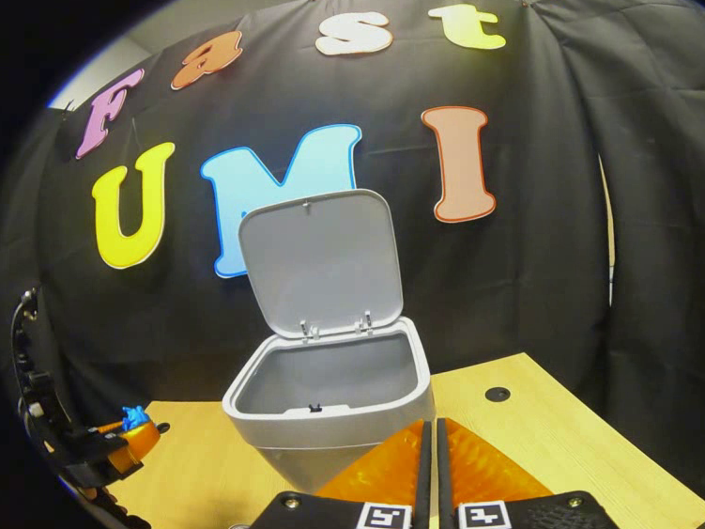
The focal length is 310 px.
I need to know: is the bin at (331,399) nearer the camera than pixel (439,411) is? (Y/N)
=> Y
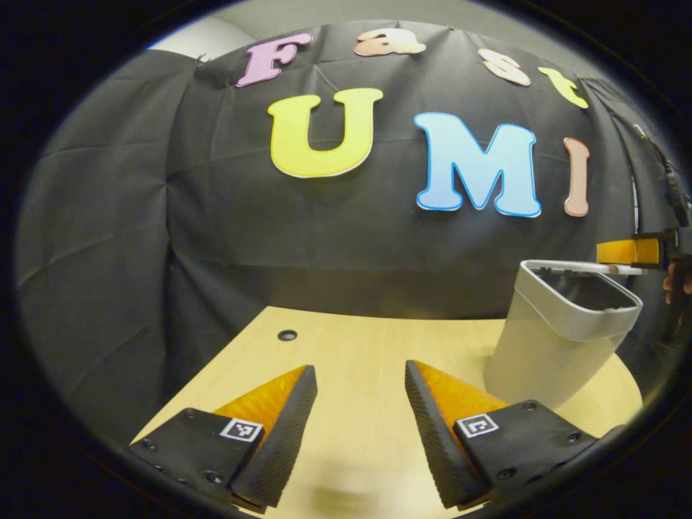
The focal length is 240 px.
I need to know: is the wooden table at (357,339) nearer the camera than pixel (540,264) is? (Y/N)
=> N
